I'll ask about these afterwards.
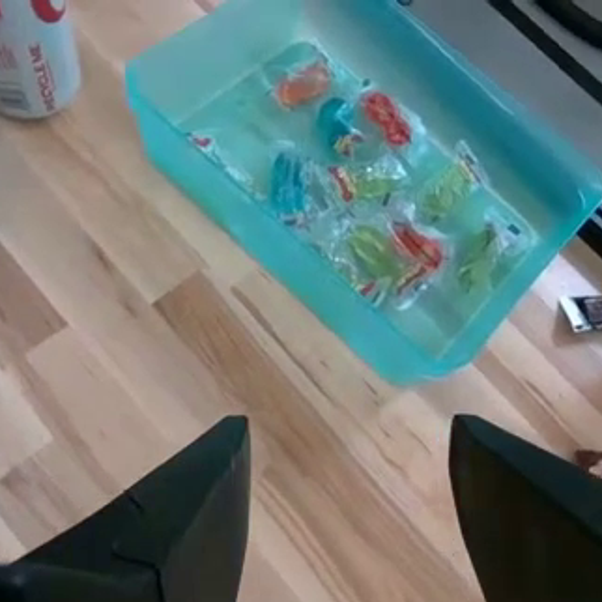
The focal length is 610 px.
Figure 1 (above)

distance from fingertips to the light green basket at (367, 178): 330 mm
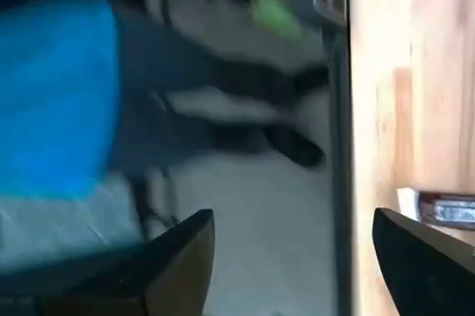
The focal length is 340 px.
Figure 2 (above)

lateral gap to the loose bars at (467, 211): 127 mm to the right
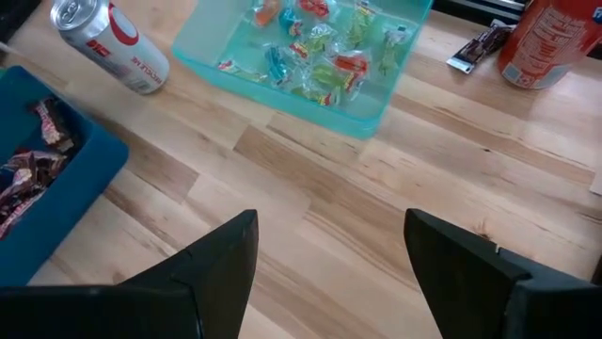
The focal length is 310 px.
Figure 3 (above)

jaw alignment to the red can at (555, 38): 200 mm to the right; 70 mm up
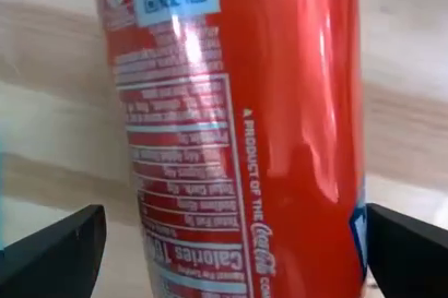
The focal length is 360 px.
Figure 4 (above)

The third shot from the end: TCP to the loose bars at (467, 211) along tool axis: 107 mm
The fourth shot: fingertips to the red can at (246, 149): 42 mm
